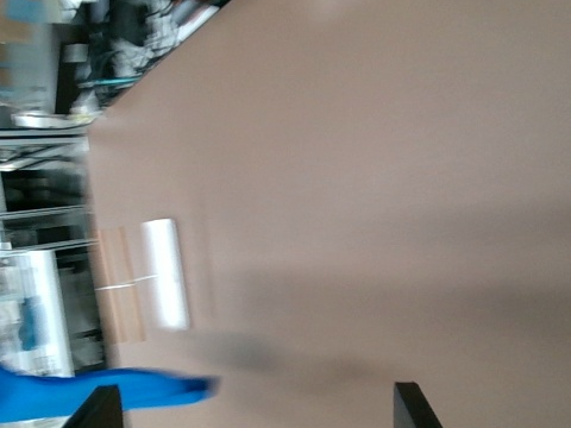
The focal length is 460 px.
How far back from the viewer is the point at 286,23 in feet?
2.008

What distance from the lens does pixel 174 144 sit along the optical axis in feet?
3.059

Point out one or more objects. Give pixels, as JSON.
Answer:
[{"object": "towel", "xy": [85, 391]}]

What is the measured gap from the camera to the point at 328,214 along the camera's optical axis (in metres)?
0.586

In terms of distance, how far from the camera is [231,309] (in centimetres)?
82.2

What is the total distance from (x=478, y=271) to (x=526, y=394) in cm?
11.5

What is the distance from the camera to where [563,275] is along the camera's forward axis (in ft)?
1.209

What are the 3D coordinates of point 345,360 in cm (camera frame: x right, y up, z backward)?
(7.8, -19.0, -59.1)

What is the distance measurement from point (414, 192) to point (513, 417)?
0.232 m

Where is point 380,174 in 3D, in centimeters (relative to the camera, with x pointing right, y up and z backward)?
(10.5, 4.4, -51.2)

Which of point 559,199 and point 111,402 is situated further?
point 559,199

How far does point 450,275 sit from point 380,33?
26.3 centimetres

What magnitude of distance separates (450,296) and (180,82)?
65.1 cm

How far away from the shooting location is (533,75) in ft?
1.220

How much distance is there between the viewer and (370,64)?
1.661ft

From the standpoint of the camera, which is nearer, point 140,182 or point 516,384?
point 516,384

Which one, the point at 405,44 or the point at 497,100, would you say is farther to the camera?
the point at 405,44

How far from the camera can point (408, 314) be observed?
1.644 ft
